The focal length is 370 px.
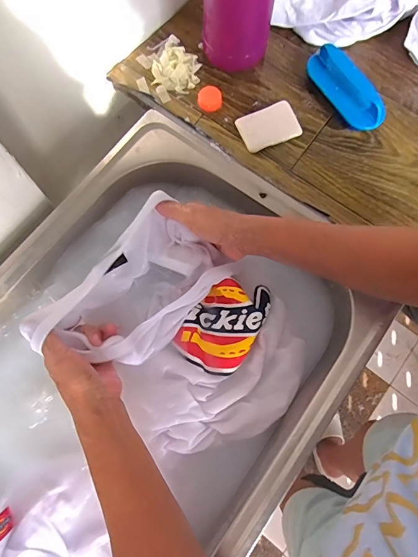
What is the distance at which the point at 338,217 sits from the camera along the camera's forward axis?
1.499 ft

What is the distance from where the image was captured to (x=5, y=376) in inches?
17.54

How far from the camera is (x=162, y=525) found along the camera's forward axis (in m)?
0.330

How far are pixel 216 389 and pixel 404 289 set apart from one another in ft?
0.767

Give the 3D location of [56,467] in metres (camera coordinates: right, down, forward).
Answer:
(-0.174, 0.216, 0.422)

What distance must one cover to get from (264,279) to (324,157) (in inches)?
6.92

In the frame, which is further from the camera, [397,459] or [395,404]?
[395,404]

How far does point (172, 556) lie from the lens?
313mm

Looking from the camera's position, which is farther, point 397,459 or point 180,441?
point 180,441

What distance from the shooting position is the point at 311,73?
489 mm

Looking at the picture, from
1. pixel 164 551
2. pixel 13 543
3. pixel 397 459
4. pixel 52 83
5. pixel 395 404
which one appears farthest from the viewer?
pixel 395 404

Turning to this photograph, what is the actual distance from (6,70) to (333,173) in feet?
1.301

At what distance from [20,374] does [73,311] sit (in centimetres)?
11.1

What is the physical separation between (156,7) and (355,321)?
19.26 inches

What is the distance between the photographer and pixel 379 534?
23.5 centimetres

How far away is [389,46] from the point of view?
510 millimetres

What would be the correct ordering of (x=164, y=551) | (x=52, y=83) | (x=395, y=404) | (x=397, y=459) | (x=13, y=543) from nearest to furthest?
(x=397, y=459) < (x=164, y=551) < (x=13, y=543) < (x=52, y=83) < (x=395, y=404)

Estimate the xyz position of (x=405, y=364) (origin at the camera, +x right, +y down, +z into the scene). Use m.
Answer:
(0.652, 0.285, 1.225)

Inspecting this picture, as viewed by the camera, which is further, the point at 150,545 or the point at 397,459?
the point at 150,545

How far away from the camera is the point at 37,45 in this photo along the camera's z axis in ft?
1.347

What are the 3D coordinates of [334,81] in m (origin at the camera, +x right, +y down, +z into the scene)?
(0.160, -0.251, 0.472)

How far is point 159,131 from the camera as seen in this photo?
0.488 metres

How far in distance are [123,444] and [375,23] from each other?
0.581m
